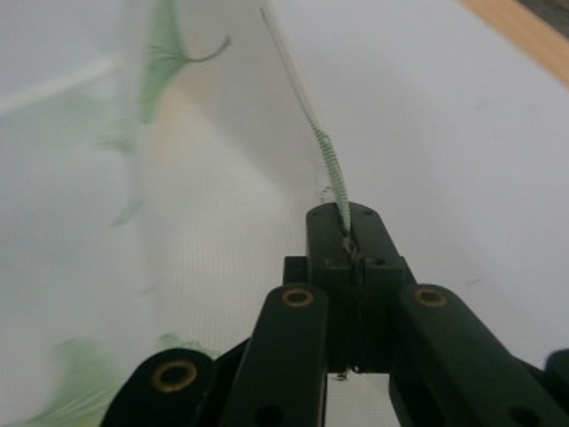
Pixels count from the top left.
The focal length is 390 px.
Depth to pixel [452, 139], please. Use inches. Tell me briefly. The distance from the camera to pixel [452, 139] is 7.9 in.
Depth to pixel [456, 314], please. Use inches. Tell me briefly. The distance from the camera to pixel [456, 314] is 2.6 in.
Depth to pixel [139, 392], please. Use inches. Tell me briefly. The distance from the camera to pixel [139, 392] is 2.1 in.
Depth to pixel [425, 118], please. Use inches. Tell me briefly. The distance from the camera to pixel [425, 118] is 8.1 in.
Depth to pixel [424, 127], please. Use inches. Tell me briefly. The distance from the camera to pixel [424, 127] is 8.0 in.
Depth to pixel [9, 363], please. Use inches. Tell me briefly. The distance from the camera to pixel [9, 363] is 6.5 in.
